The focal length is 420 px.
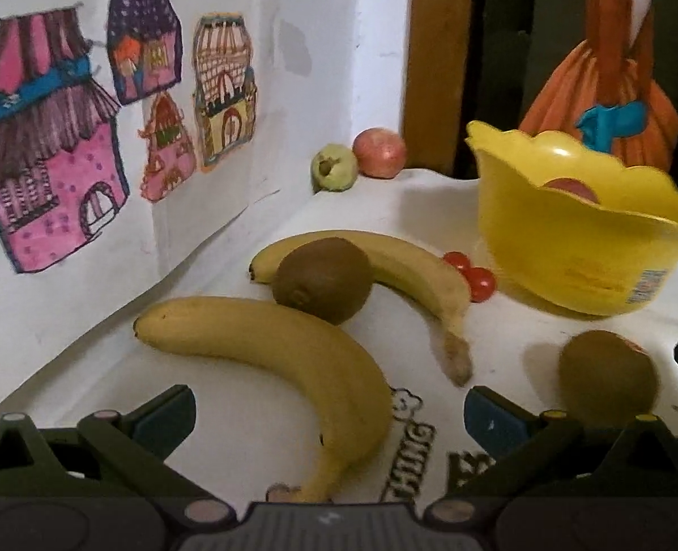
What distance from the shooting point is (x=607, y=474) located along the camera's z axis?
0.061 m

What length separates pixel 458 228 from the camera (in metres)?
0.398

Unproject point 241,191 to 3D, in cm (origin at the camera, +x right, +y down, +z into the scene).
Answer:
(-7.5, -6.4, 31.3)

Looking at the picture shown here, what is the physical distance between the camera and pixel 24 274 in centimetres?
14.1

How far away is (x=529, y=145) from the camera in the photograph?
36.0cm

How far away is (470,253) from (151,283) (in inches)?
10.27

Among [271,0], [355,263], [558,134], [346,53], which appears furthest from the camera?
[346,53]

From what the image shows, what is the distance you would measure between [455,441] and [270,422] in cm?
9.0

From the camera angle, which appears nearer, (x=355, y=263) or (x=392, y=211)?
(x=355, y=263)

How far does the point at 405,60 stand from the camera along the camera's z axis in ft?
1.639

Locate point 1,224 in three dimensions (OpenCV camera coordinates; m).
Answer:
(-0.134, -0.022, 0.127)

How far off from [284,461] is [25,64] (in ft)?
0.668

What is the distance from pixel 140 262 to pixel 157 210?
0.099ft

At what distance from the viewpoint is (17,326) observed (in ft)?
0.451

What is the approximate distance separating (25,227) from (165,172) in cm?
8.9

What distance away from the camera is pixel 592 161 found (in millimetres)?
352

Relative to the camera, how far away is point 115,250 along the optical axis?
0.189 metres

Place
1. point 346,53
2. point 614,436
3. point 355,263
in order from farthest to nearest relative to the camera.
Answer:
point 346,53 > point 355,263 > point 614,436

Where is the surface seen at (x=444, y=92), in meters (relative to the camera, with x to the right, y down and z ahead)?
(0.138, -0.239, 0.502)

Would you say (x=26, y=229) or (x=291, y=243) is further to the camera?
(x=291, y=243)

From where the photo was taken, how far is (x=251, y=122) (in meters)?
0.299

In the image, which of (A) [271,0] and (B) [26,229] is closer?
(B) [26,229]

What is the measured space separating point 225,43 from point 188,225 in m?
0.126
